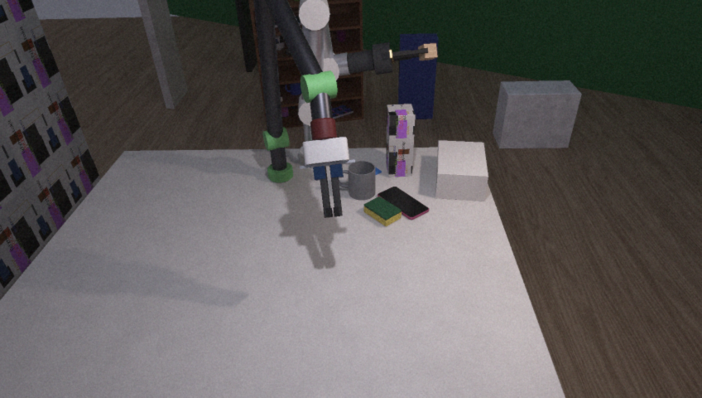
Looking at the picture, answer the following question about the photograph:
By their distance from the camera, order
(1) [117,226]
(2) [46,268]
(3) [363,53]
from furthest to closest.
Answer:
(3) [363,53], (1) [117,226], (2) [46,268]

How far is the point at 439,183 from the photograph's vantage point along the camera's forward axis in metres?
1.320

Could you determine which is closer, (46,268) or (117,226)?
(46,268)

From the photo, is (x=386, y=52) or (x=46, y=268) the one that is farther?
(x=386, y=52)

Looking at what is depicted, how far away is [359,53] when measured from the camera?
1384mm

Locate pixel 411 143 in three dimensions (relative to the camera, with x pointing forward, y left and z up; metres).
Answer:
(1.384, -0.171, 0.157)

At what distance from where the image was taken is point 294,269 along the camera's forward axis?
1.135 m

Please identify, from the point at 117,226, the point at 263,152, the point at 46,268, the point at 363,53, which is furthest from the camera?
the point at 263,152

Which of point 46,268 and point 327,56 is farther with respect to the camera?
point 327,56

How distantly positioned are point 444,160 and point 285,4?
1.965 feet

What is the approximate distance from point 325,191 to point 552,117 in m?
2.135

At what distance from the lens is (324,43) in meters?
1.333

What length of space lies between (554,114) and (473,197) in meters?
1.663

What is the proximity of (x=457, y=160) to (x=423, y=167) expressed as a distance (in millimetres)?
153

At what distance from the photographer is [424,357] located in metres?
0.924

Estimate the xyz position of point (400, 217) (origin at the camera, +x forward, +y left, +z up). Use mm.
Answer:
(1275, -129, -49)

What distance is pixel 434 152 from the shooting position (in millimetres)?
1561

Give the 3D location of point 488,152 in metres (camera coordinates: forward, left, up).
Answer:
(2.822, -0.799, 0.271)

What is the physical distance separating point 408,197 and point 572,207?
1370 millimetres

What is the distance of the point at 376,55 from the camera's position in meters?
1.357

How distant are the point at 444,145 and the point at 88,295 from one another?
99.6 cm

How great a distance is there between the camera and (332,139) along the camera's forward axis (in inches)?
39.04

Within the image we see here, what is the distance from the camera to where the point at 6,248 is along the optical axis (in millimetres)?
1863
